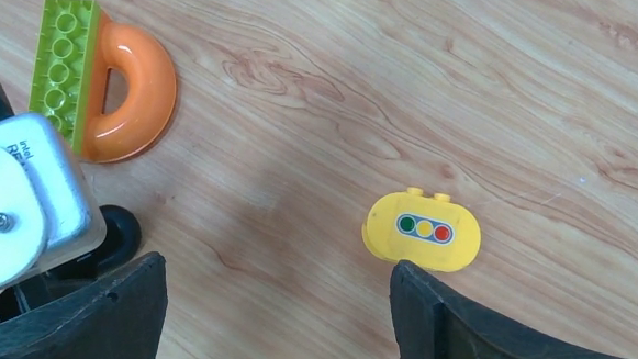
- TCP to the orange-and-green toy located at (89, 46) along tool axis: 17.6 centimeters.
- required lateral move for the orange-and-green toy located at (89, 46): Left.
